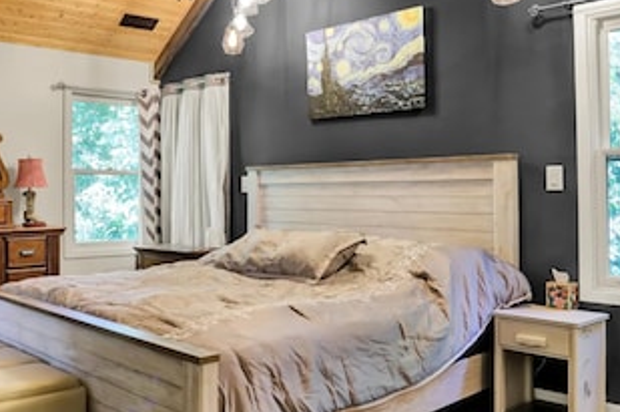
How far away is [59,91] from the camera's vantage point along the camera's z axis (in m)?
5.37

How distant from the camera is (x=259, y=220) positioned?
16.3 feet

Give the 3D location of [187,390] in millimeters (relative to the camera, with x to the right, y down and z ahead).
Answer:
(-393, 586, 2070)

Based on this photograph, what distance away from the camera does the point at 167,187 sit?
18.9 ft

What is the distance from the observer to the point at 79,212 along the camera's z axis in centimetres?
559

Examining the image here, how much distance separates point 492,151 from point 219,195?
2.20 m

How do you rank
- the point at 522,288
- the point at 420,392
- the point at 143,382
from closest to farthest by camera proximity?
the point at 143,382, the point at 420,392, the point at 522,288

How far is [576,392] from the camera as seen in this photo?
3.27 m

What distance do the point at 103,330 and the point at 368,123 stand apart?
8.37 feet

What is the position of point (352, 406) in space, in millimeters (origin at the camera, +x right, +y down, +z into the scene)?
(146, 767, 2604)

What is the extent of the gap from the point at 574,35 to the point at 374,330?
1.92 m

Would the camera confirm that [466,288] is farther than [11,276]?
No

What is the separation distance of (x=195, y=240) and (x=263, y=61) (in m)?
1.57

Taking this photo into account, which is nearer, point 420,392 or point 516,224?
point 420,392

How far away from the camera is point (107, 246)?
18.8ft

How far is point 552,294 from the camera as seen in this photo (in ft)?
11.9

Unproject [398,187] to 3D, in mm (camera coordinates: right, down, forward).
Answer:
(511, -110, 4210)

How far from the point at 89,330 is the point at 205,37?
3.68 meters

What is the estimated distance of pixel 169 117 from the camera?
5.74 m

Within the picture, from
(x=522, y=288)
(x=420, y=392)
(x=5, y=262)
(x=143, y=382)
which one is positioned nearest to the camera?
(x=143, y=382)

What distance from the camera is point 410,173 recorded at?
13.6 ft

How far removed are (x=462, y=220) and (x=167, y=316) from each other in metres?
2.02
